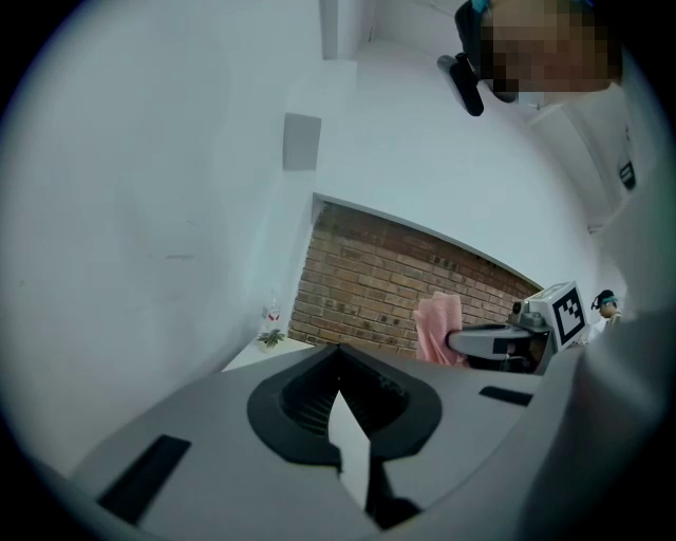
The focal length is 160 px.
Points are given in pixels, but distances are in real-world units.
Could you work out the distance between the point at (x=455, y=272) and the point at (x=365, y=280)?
Straight line: 57.8 cm.

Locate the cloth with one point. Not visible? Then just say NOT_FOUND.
(x=438, y=329)

